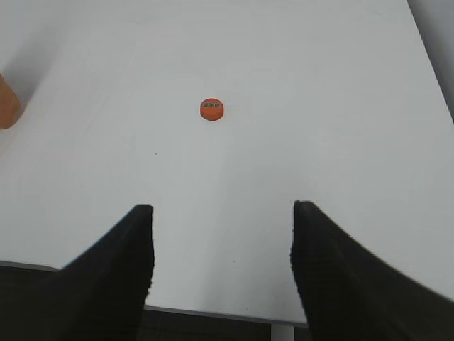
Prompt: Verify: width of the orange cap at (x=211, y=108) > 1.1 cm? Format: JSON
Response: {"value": true}

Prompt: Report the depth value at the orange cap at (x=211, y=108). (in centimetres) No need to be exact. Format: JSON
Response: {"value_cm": 43}

